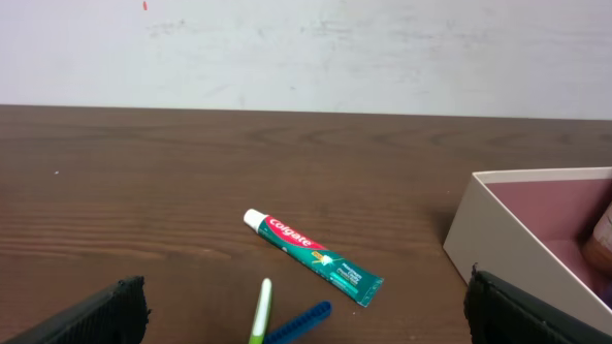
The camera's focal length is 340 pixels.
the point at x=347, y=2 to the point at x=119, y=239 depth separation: 19.3 cm
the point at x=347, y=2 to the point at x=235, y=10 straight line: 17.2 cm
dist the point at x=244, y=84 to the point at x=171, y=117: 13.4 cm
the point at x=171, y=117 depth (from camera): 56.1 cm
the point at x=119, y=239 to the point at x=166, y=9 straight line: 36.1 cm
